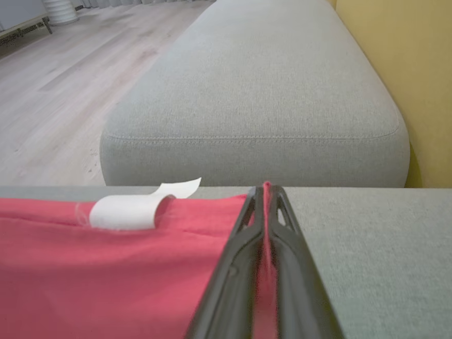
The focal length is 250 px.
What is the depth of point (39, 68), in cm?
159.3
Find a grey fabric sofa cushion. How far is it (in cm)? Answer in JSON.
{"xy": [260, 105], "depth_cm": 43.1}
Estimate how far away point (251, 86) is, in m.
0.47
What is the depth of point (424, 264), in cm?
20.1
